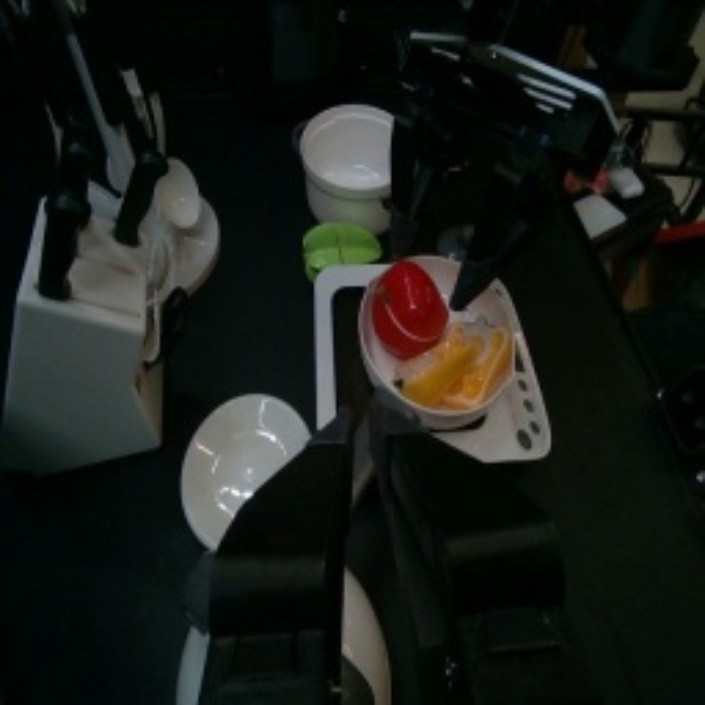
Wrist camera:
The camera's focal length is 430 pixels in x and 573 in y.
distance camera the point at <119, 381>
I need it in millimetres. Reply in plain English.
In camera coordinates, the point at <119, 381> has a depth of 275 millimetres.
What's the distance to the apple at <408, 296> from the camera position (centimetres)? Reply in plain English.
From the viewpoint of this photo, the apple at <408, 296> is 31.3 centimetres away.
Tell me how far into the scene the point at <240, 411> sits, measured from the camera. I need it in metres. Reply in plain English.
Along the camera's viewing axis, the point at <240, 411> is 0.335 metres out.
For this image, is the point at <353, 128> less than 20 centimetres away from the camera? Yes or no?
no
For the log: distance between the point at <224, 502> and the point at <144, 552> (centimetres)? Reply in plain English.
The estimated distance from the point at <144, 552> to the point at <224, 502> is 5.8 centimetres.
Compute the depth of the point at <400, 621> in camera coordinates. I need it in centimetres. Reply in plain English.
The estimated depth of the point at <400, 621> from the camera is 27.9 centimetres.
